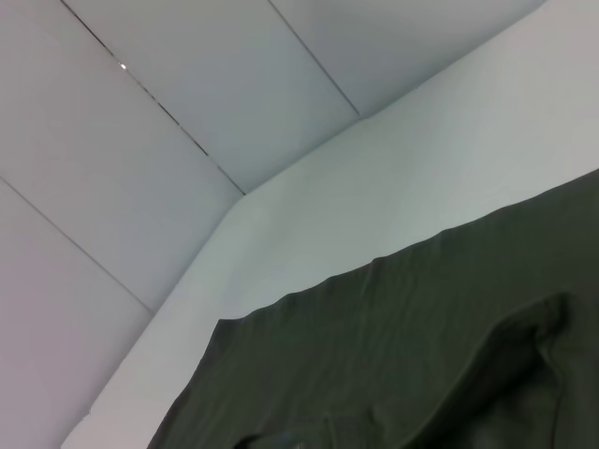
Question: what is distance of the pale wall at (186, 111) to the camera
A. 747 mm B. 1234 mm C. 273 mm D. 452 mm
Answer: B

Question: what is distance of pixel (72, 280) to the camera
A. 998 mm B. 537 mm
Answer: A

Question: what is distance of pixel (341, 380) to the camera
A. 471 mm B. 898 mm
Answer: A

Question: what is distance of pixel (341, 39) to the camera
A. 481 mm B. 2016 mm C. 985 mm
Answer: C

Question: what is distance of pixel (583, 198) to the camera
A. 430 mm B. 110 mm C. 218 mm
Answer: A

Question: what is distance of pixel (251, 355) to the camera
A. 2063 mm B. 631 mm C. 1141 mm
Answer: B

